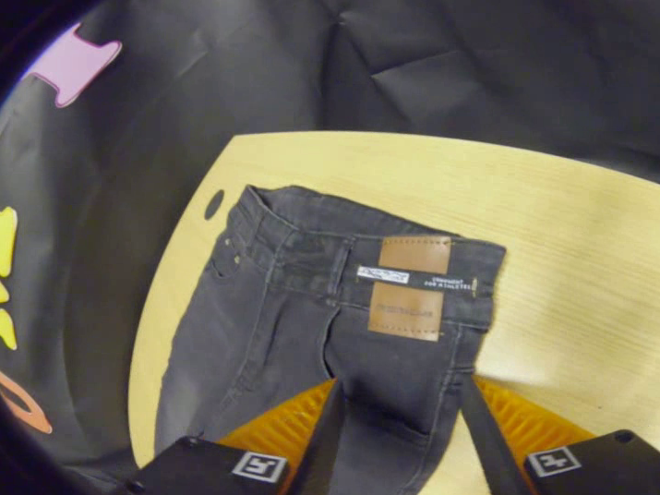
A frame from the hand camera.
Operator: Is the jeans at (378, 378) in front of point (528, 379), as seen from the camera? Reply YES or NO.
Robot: NO
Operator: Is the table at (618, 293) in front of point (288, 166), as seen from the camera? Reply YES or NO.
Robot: YES
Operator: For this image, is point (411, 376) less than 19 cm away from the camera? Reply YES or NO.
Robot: YES
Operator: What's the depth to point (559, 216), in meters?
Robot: That's 0.130 m.
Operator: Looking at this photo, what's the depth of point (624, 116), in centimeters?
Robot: Close to 43.7 cm.
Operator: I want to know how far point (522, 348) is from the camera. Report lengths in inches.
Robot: About 4.7 in from the camera.
